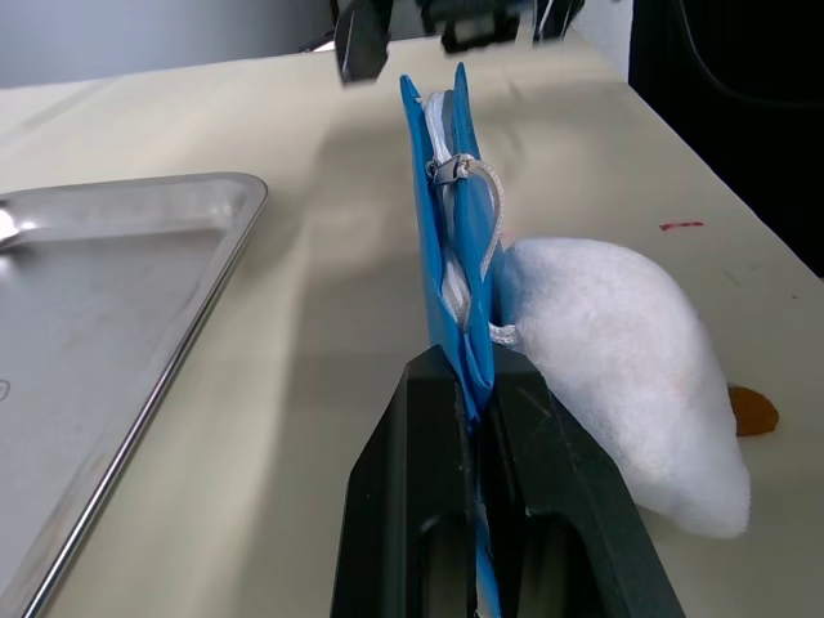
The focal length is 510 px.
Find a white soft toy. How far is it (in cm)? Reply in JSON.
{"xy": [616, 340], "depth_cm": 10.2}
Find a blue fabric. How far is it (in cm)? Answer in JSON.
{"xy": [468, 348], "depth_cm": 8.2}
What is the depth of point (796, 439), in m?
0.144
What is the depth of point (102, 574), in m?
0.142
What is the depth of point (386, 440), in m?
0.069
